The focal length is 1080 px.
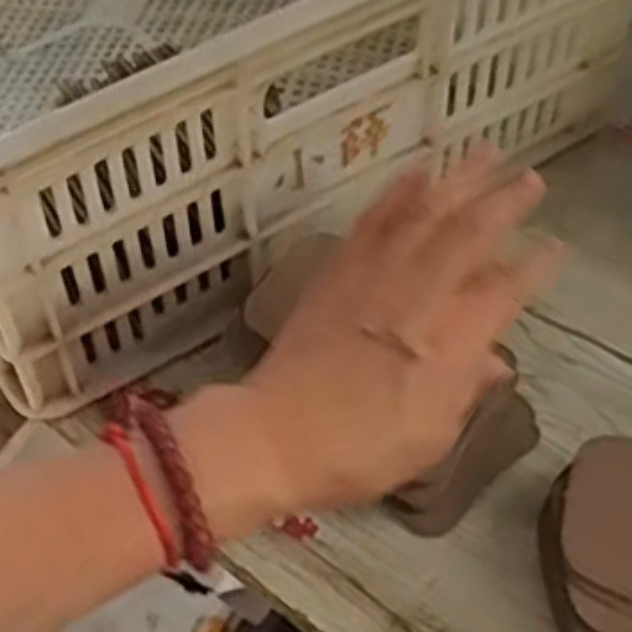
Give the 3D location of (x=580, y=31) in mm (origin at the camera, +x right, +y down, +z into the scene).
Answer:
(151, -164, 626)

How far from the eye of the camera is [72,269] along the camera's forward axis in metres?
0.497

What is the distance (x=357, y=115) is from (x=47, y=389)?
0.215m

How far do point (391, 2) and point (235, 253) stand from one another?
15.0 centimetres

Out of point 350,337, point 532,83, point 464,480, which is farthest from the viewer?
point 532,83

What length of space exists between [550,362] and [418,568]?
13.9 centimetres

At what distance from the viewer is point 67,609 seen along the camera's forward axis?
36.4cm

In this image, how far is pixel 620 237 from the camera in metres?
0.639

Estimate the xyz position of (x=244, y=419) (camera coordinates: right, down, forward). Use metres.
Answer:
(-0.026, 0.037, 0.388)

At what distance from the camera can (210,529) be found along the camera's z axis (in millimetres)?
373

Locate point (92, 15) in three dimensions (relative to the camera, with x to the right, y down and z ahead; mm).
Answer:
(-171, -230, 800)

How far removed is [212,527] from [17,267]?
6.74 inches

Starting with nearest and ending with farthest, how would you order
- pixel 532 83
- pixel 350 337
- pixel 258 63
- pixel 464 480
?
1. pixel 350 337
2. pixel 258 63
3. pixel 464 480
4. pixel 532 83

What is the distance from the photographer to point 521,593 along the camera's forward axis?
19.76 inches

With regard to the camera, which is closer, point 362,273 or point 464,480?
point 362,273

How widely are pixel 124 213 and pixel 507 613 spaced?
0.250 meters

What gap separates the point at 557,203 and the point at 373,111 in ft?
0.498

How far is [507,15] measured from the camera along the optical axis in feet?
1.902

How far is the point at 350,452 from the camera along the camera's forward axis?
0.390 metres

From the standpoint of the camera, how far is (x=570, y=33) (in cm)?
62.2

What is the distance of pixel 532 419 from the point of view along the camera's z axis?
552mm

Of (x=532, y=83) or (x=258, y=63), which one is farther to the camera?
(x=532, y=83)
